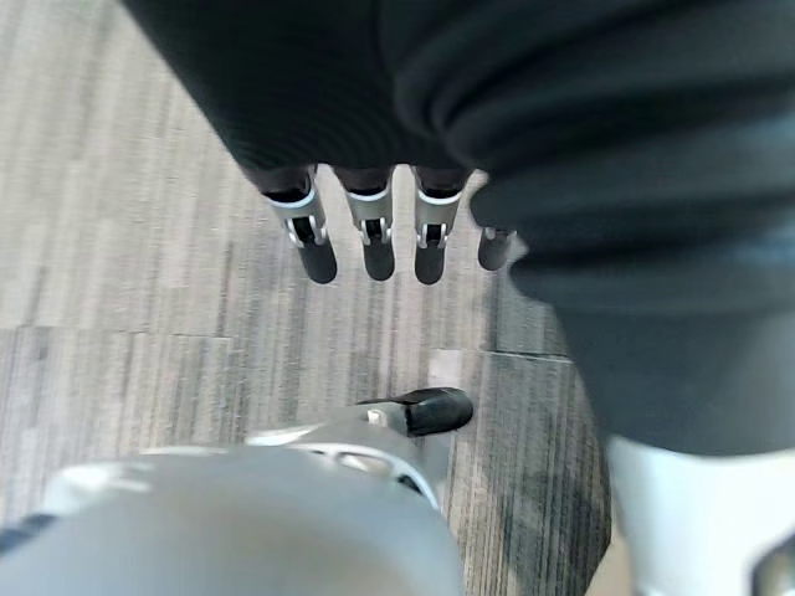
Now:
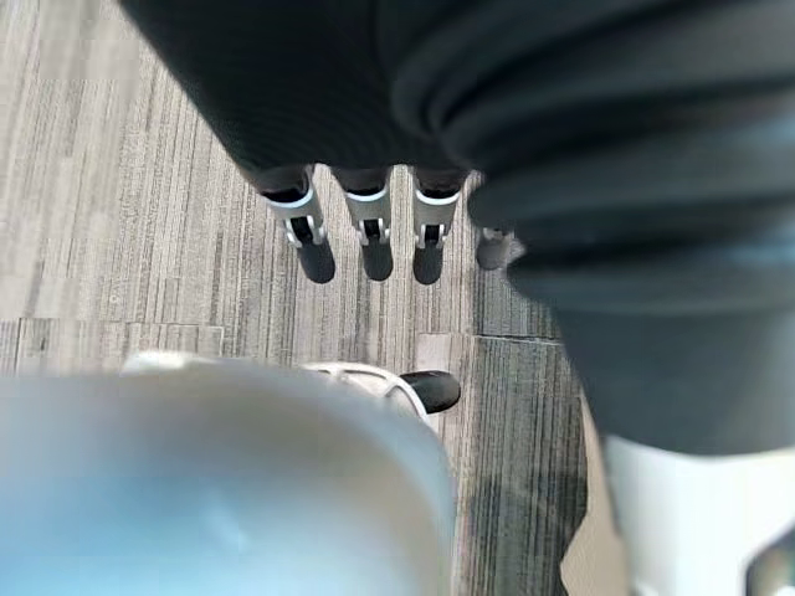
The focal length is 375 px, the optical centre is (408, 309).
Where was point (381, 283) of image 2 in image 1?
[393, 296]
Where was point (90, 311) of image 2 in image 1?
[93, 319]
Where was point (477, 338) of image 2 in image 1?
[491, 354]
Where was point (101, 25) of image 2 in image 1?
[117, 27]
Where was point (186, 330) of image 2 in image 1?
[193, 342]
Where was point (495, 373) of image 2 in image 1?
[508, 390]
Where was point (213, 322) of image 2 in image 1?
[220, 333]
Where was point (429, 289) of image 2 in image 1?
[442, 304]
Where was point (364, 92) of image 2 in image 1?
on the gripper
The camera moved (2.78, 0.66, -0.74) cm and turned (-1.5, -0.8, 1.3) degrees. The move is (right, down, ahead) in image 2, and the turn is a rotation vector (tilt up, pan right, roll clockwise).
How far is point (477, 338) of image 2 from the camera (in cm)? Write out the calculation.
Same point in image 1: (491, 354)
Lens distortion: small
With the camera's turn undone = (491, 354) rotated by (1.5, 0.8, -1.3) degrees = (497, 342)
Shift in x = 497 - 477 = 20 px
Pixels from centre = 497 - 408 = 89 px
Depth = (focal length · move right - pixels from centre · move ahead) / shift = (375 · 2.78 - 89 · (-0.74)) / 20 = (1042.5 - (-65.86)) / 20 = 1108.36 / 20 = 55.4 cm
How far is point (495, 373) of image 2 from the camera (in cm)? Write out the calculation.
Same point in image 1: (508, 390)
Lens distortion: small
With the camera's turn undone = (508, 390) rotated by (1.5, 0.8, -1.3) degrees = (515, 378)
Shift in x = 515 - 495 = 20 px
Pixels from centre = 515 - 408 = 107 px
Depth = (focal length · move right - pixels from centre · move ahead) / shift = (375 · 2.78 - 107 · (-0.74)) / 20 = (1042.5 - (-79.18)) / 20 = 1121.68 / 20 = 56.1 cm
